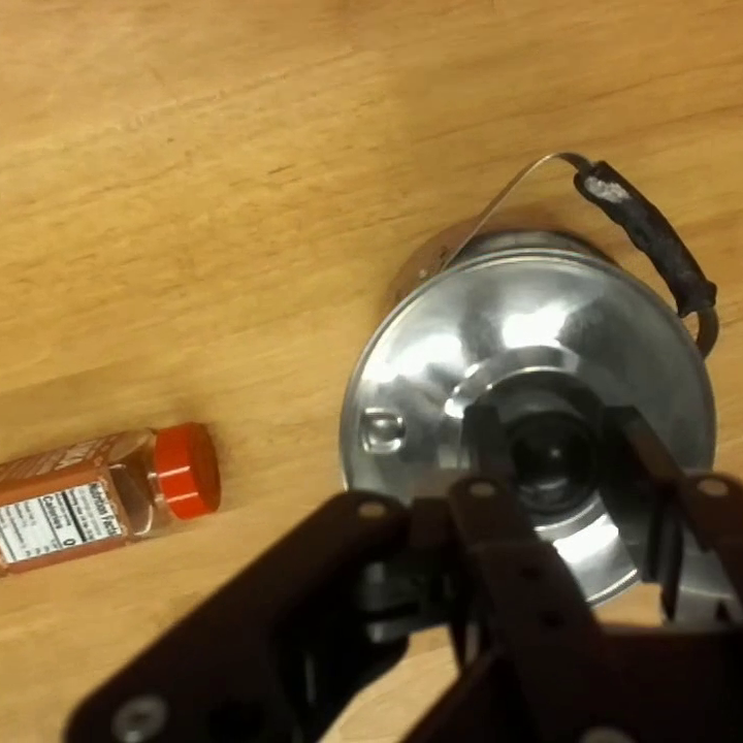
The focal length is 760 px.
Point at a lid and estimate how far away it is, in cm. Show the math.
Position in the image: (183, 447)
Opposite edges: (175, 426), (198, 516)
Size in pixels = √((198 − 175)² + (516 − 426)²) = 93 px
Physical size ≈ 4.2 cm
Depth = focal length × physical size ÷ size in pixels = 760 × 4.2 ÷ 93 = 34.3 cm
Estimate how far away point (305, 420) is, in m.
0.377
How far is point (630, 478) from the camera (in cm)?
15.4
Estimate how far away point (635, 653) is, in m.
0.091
